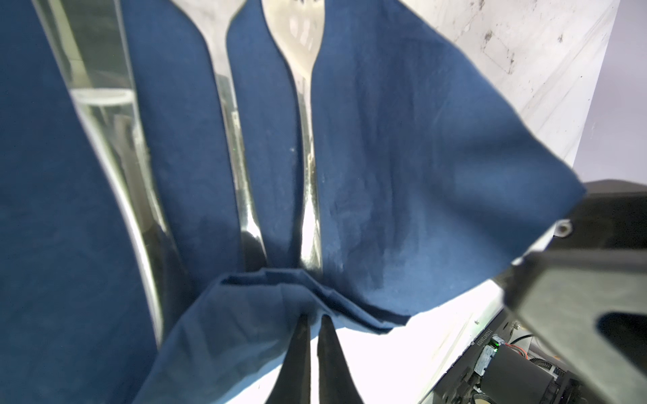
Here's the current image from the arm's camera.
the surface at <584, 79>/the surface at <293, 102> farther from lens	The surface at <584, 79>
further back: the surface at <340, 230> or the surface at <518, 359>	The surface at <518, 359>
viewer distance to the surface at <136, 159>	6.0 cm
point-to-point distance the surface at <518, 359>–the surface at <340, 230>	33.6 cm
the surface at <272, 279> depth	8.9 cm
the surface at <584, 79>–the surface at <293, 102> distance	40.1 cm
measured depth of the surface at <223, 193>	7.5 cm
